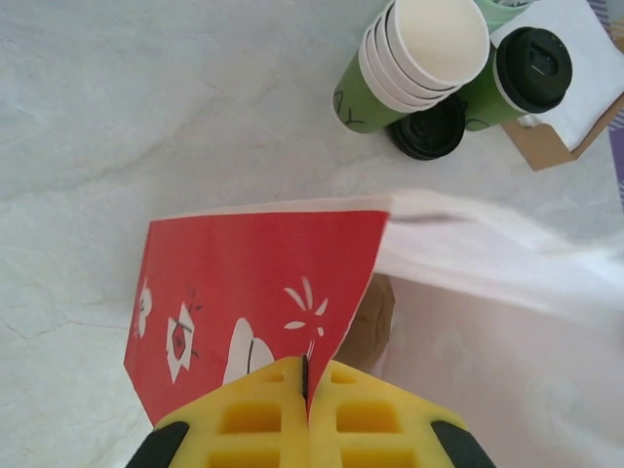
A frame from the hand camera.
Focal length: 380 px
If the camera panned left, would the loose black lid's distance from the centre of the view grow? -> yes
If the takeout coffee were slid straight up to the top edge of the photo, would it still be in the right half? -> yes
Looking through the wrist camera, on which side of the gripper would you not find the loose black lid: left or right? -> left
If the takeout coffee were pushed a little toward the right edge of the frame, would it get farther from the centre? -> yes
